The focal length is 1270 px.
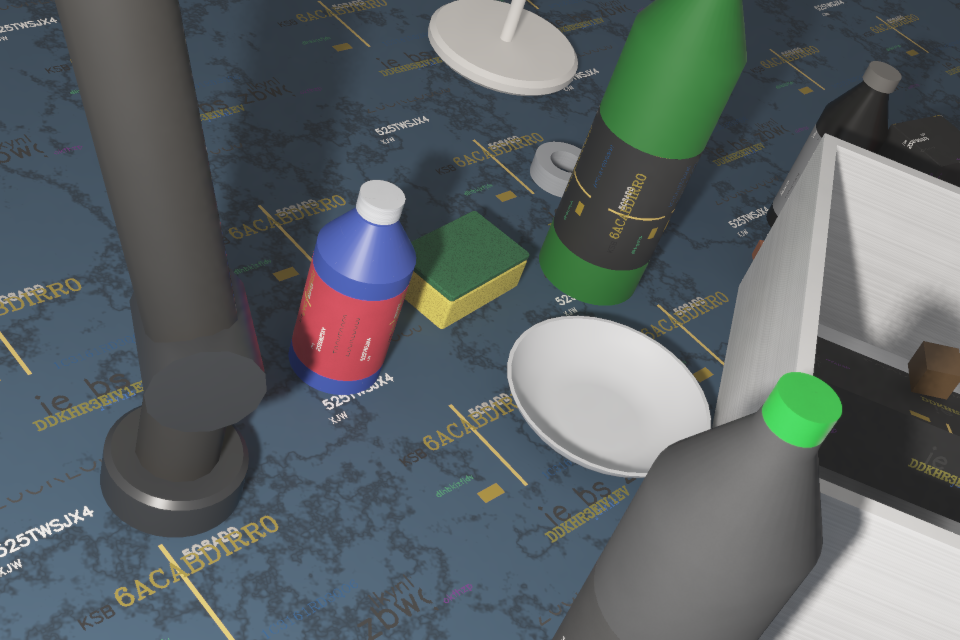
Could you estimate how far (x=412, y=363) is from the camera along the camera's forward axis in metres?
0.94

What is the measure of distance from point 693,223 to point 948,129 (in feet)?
0.83

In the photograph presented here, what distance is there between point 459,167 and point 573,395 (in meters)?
0.28

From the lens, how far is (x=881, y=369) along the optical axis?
0.98 meters

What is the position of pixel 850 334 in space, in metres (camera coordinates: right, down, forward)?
(0.326, 0.013, 1.116)

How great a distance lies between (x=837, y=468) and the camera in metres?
0.94

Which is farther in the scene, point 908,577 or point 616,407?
point 616,407

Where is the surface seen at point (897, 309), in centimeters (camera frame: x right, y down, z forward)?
(35.9, -0.9, 108.7)

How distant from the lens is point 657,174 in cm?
96.3

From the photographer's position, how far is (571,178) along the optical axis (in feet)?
3.35

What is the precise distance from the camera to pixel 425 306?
3.209 feet

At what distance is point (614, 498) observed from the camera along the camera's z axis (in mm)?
903

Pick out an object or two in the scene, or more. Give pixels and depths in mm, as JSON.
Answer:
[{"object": "sponge", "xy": [463, 268], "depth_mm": 982}]

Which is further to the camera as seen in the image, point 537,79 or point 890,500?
point 537,79

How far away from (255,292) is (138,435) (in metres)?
0.21

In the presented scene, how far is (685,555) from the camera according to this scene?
57.1cm

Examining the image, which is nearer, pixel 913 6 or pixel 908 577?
pixel 908 577

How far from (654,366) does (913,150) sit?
35.4 centimetres
